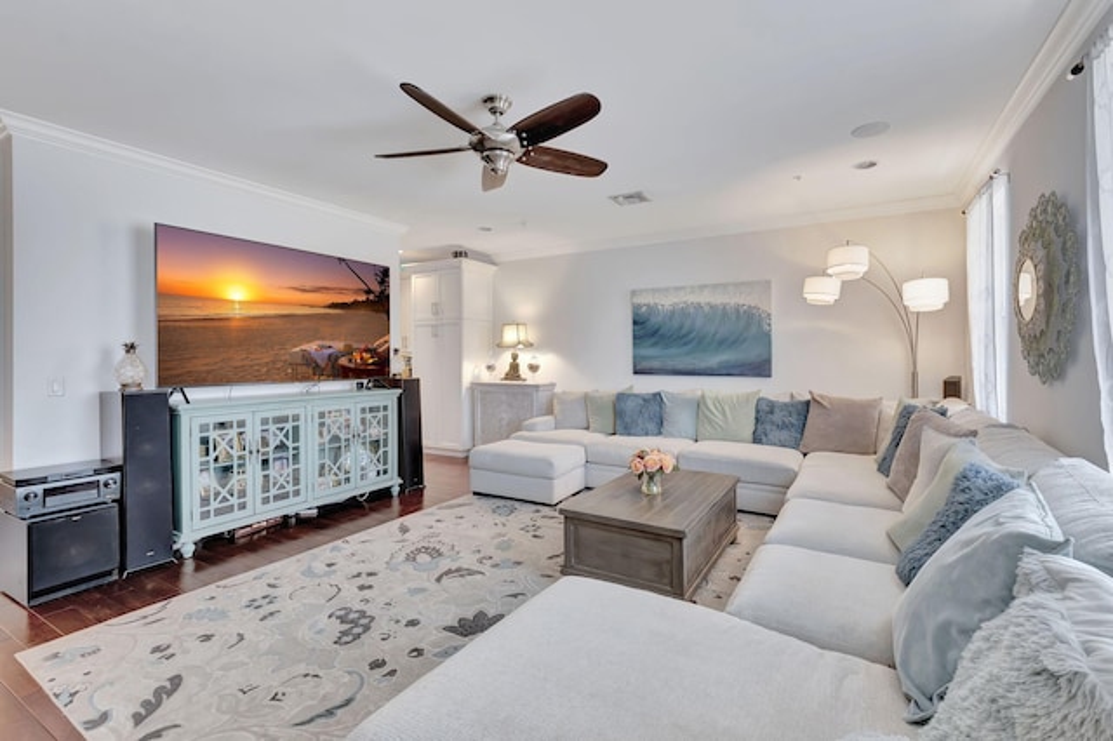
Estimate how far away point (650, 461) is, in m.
3.04
